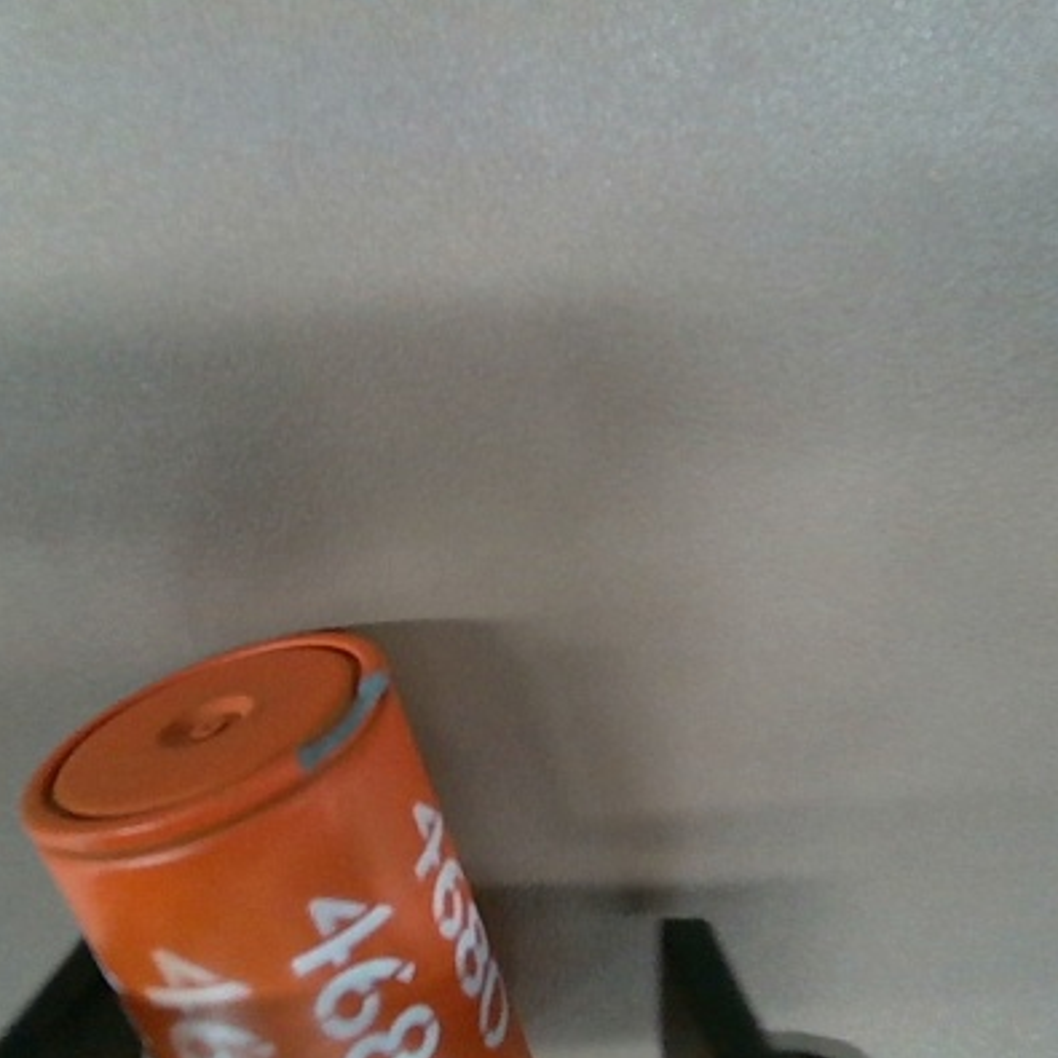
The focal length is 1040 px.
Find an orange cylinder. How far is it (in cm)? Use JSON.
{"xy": [237, 828], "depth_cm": 10.6}
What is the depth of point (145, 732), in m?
0.13
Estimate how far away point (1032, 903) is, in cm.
15.1
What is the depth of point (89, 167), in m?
0.12
